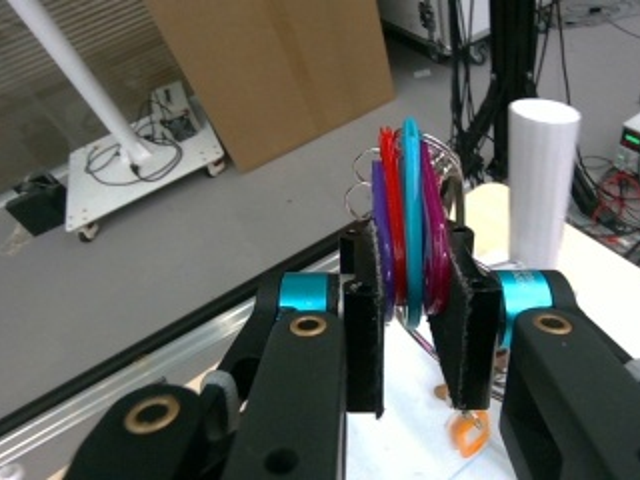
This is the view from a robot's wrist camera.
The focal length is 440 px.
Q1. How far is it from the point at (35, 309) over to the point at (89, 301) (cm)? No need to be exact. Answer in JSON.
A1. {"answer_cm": 23}

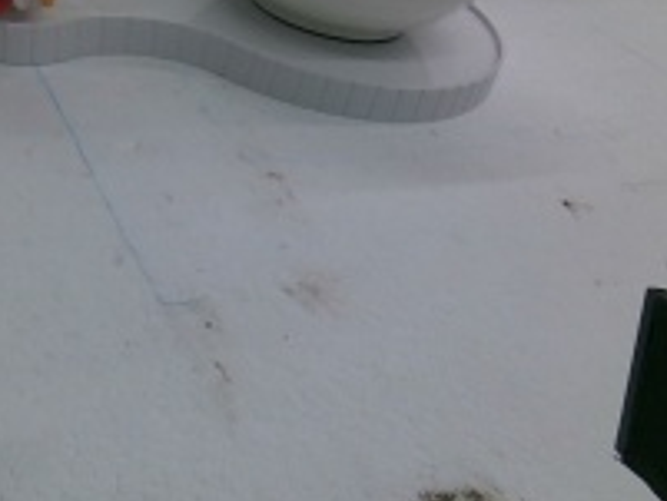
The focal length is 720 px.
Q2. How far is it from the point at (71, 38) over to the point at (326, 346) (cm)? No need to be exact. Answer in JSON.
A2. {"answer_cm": 16}

